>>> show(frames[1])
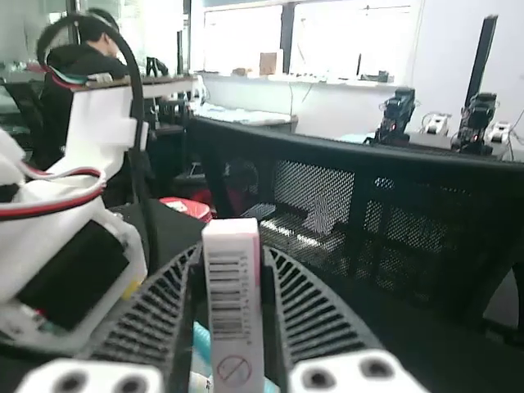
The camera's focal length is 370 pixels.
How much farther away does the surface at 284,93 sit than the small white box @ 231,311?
2403 millimetres

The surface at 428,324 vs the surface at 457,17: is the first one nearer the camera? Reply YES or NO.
YES

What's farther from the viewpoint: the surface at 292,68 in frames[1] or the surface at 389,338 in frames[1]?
the surface at 292,68 in frames[1]

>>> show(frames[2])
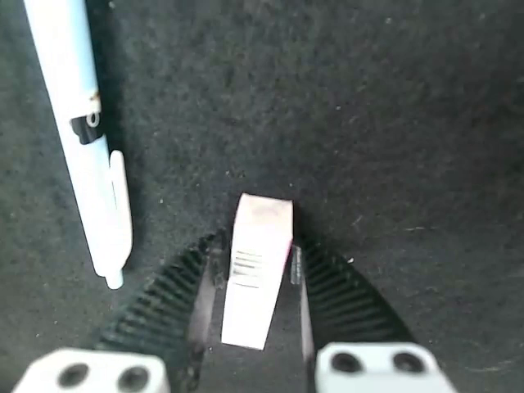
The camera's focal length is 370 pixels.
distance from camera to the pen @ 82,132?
96 millimetres

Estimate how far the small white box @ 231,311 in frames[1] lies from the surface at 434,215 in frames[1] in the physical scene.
386 millimetres

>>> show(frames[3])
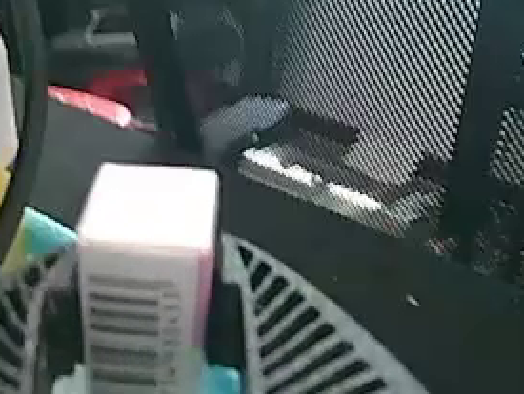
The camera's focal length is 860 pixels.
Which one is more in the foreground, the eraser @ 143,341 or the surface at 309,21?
the eraser @ 143,341

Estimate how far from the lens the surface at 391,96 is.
510 millimetres

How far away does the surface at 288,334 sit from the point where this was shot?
105 millimetres

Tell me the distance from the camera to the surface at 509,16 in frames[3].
446 millimetres

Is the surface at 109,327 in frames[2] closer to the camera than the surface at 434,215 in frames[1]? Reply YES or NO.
YES

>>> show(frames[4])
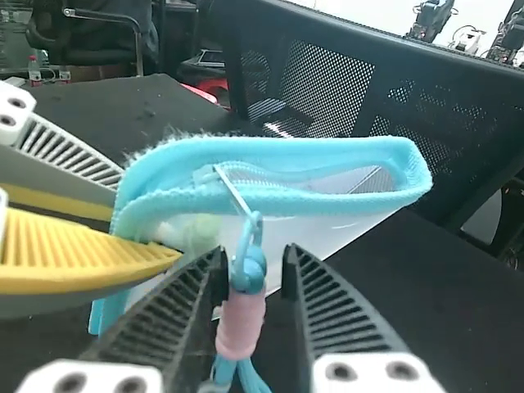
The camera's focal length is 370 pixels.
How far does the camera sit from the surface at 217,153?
132 millimetres

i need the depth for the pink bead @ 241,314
137 millimetres

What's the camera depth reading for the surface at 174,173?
131 millimetres

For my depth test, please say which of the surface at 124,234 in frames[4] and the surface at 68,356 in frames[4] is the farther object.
the surface at 68,356 in frames[4]

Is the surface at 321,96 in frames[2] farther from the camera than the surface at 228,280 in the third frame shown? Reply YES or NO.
NO

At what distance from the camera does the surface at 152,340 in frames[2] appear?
85 millimetres

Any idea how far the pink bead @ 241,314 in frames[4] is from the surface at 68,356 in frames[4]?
180 millimetres

